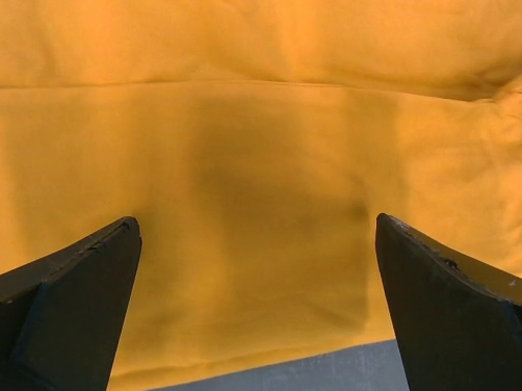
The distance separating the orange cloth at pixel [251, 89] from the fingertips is 5.3 centimeters.
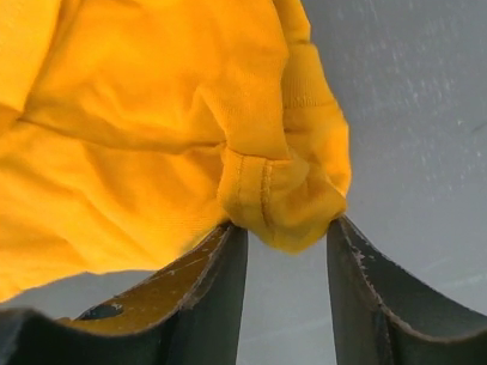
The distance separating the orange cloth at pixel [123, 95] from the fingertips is 7.0 centimeters.
